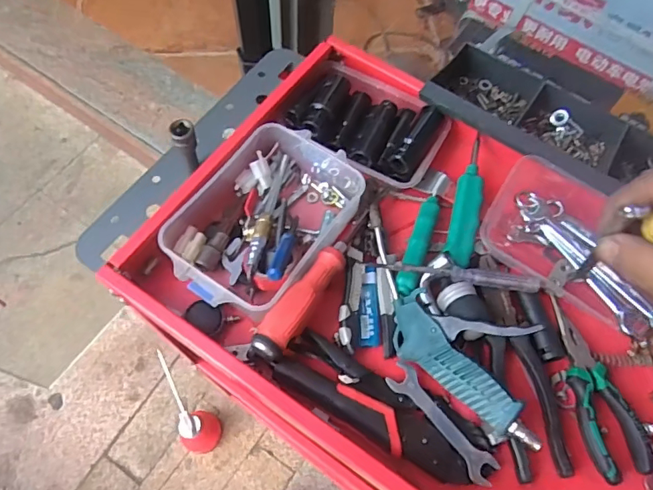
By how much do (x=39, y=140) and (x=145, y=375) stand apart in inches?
27.05

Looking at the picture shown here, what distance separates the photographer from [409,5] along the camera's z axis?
135.9 centimetres

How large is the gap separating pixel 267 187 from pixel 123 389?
74.4 centimetres

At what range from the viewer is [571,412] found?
445 millimetres

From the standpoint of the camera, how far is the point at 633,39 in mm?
515

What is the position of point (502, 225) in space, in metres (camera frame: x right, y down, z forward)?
(0.182, -0.020, 0.527)

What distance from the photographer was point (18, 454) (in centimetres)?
100.0

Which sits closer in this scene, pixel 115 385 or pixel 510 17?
pixel 510 17

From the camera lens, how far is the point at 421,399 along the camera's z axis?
17.24 inches

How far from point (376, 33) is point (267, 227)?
40.67 inches

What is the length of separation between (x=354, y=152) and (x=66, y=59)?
1.11 metres

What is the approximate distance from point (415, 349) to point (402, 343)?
1.6 centimetres

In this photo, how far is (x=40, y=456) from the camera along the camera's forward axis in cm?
100.1

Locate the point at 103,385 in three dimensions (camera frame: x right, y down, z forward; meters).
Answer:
(-0.465, 0.294, 1.063)

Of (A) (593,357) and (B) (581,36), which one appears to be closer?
(A) (593,357)

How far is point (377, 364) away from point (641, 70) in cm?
41.2

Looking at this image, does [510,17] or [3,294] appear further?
[3,294]

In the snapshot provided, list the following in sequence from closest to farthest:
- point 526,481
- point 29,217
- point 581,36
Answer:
point 526,481 → point 581,36 → point 29,217

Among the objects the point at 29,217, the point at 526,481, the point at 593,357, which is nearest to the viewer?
the point at 526,481

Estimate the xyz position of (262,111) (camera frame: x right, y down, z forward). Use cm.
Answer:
(-6.4, -13.3, 50.9)

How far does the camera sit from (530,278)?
1.530 ft

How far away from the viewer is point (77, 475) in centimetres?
99.2

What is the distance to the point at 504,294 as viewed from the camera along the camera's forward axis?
1.568ft
